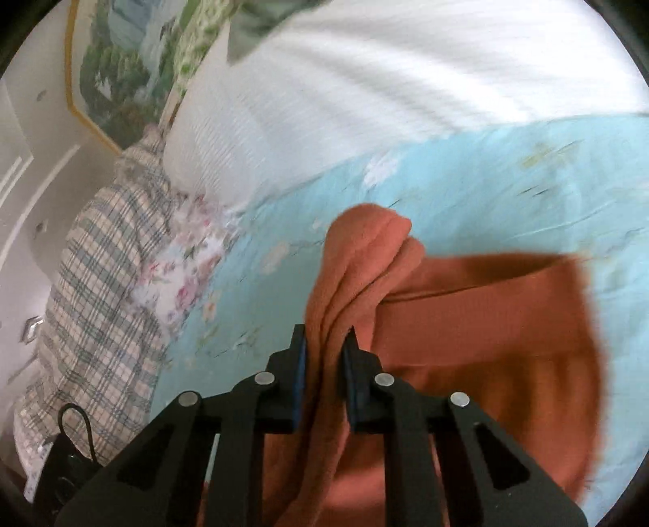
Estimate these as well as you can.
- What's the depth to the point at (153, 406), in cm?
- Depth: 48.1 cm.
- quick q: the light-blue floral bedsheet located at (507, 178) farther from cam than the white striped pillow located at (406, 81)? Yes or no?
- no
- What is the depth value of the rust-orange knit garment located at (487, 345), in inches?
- Somewhere near 4.8 in.
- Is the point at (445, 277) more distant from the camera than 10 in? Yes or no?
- no
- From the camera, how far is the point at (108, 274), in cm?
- 53.9 cm, roughly.
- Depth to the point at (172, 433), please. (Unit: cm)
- It's 4.9 cm away.
